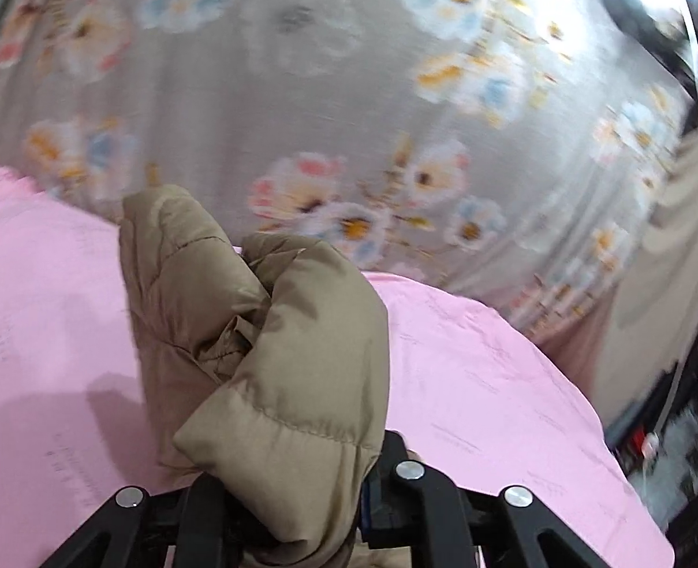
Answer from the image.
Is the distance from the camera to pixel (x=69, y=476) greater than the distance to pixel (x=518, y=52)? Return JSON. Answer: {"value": false}
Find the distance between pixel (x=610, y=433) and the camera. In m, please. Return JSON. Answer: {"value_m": 1.040}
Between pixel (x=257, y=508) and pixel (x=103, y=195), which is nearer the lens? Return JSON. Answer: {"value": "pixel (x=257, y=508)"}
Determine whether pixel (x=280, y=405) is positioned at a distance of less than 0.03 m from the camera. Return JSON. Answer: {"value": false}
